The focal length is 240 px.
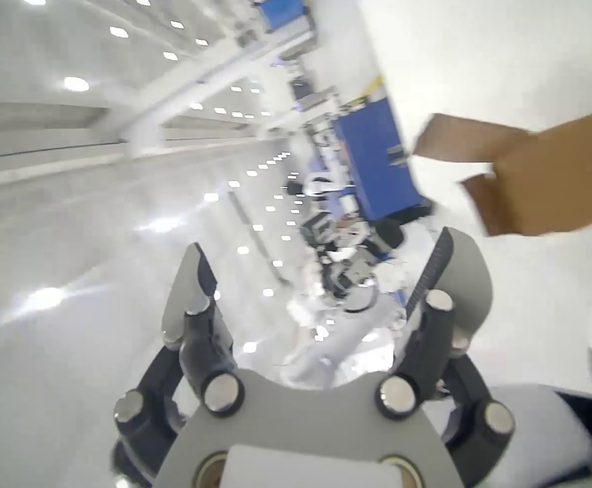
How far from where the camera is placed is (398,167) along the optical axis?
129.9cm

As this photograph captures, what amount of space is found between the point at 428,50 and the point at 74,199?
4.72 m

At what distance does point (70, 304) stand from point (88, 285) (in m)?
0.33

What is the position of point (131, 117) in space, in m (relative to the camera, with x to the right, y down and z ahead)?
(-2.999, -2.321, 4.179)

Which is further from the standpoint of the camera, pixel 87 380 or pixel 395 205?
pixel 87 380

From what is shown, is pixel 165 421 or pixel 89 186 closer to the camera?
pixel 165 421

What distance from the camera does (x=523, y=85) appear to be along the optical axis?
238mm

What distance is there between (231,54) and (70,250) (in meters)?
4.46

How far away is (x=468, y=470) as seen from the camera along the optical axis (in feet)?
0.18

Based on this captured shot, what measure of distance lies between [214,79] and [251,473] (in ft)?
19.32

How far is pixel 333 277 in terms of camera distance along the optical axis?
1.334 feet

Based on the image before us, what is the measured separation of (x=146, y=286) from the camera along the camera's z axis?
3845mm

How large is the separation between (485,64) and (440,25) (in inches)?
4.58

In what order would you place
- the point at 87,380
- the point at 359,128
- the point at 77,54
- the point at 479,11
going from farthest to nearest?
the point at 77,54
the point at 87,380
the point at 359,128
the point at 479,11

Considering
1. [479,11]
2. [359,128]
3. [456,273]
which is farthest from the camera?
[359,128]

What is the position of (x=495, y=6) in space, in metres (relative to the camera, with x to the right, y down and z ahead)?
(0.226, -0.270, 0.221)

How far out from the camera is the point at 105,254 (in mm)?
3556

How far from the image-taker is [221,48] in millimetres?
4428

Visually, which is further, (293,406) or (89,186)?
(89,186)

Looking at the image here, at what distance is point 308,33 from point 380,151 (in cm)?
485.5

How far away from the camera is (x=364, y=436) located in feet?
0.17

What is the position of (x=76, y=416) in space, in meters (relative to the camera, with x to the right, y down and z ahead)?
(-2.490, 1.957, 2.612)

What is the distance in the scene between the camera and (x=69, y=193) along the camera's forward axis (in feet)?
11.26
